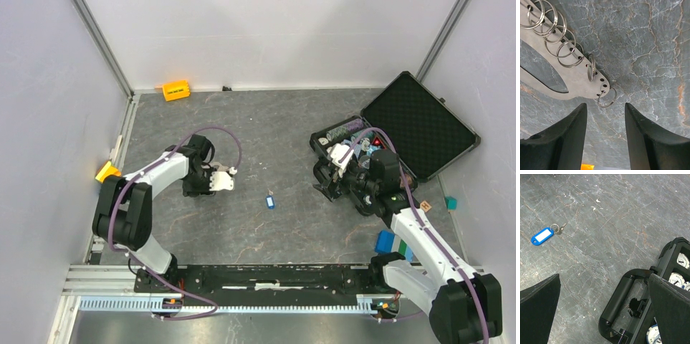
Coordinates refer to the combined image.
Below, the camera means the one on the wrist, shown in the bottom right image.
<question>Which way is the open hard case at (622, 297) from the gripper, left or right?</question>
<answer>From what I can see, right.</answer>
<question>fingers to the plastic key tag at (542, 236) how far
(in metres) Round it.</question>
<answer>0.21 m away.</answer>
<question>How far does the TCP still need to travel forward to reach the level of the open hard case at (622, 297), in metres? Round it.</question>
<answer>Looks like 0.04 m.</answer>
